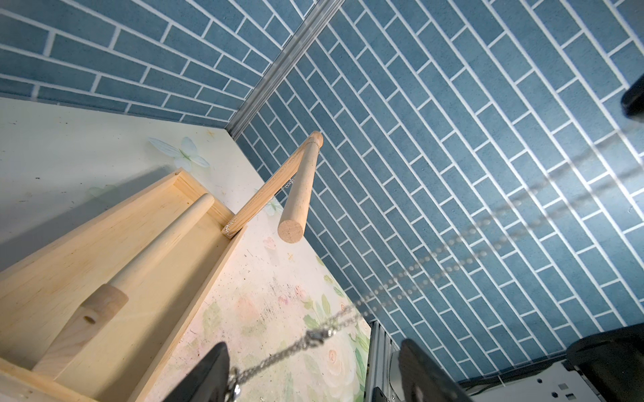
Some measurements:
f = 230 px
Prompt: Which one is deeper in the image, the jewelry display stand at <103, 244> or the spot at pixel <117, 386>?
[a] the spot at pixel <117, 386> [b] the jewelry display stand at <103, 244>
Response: b

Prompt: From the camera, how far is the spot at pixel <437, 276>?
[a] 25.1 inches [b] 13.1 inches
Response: a

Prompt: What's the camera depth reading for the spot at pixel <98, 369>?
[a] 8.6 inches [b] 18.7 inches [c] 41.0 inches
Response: a

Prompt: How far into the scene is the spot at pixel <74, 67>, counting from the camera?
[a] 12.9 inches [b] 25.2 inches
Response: a

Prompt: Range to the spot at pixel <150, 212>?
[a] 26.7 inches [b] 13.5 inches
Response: b

